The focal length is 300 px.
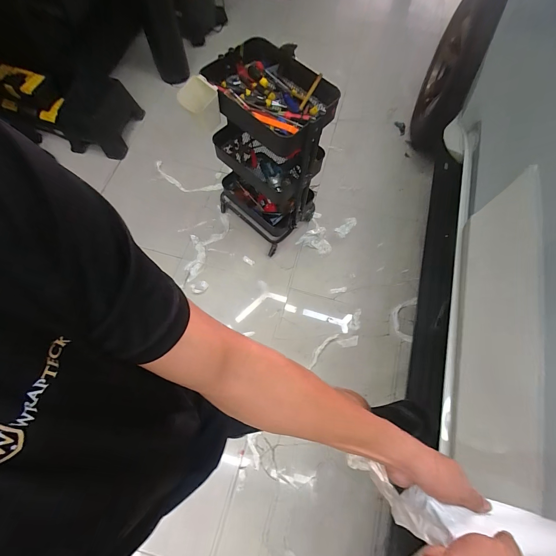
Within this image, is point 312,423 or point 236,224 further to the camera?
point 236,224

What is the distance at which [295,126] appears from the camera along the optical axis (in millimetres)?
984

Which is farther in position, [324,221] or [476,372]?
[324,221]

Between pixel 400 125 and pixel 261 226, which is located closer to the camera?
pixel 261 226

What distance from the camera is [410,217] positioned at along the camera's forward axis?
5.686ft

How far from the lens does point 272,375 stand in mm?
325

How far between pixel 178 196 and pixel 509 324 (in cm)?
176.3

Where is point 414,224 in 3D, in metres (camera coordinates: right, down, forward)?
(0.787, -0.308, 1.717)

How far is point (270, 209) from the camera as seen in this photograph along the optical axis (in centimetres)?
151.5

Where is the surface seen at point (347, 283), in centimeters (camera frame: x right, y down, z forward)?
(37.2, 2.8, 160.2)

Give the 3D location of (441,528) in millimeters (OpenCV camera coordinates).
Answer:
(193, 296, 352)

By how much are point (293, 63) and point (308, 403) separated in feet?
3.824

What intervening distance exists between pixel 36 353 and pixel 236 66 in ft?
4.104

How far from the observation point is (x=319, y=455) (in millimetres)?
1295

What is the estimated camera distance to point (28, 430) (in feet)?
0.576

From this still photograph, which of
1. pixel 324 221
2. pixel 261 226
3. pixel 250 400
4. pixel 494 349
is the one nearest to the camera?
pixel 250 400

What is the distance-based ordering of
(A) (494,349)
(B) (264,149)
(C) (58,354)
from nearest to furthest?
(C) (58,354) < (A) (494,349) < (B) (264,149)

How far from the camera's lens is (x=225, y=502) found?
47.82 inches

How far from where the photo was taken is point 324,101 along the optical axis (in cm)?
106.7

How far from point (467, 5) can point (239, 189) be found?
1.420m

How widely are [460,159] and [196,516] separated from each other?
1.990m

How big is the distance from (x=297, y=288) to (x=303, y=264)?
137 millimetres

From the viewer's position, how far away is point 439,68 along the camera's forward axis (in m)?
1.659
